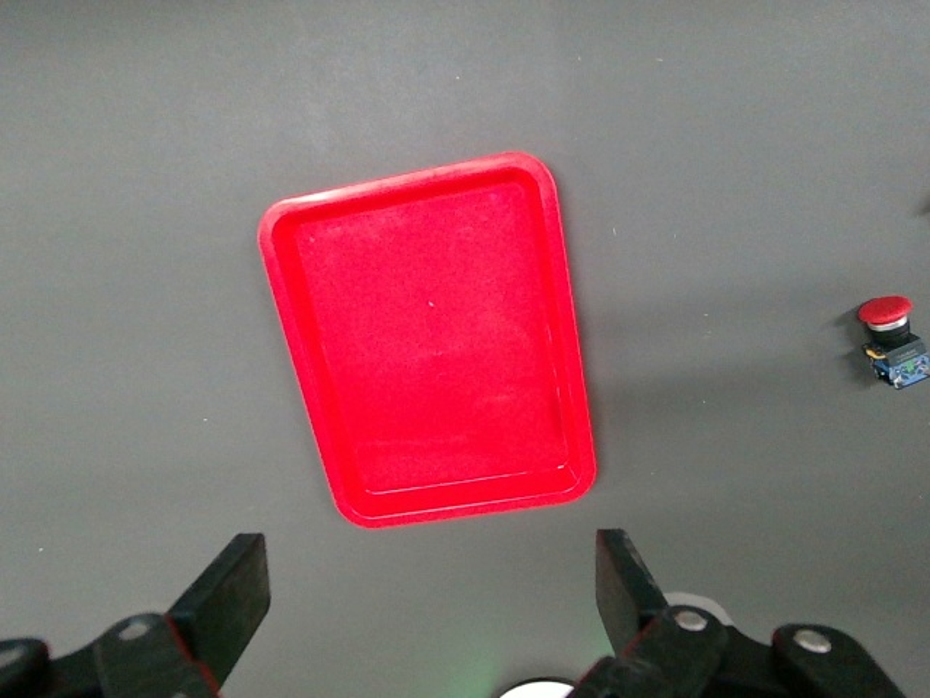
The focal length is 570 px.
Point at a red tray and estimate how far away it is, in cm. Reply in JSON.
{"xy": [422, 290], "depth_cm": 52.5}
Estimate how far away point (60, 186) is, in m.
0.519
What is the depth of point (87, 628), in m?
0.677
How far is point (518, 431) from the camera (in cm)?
56.2
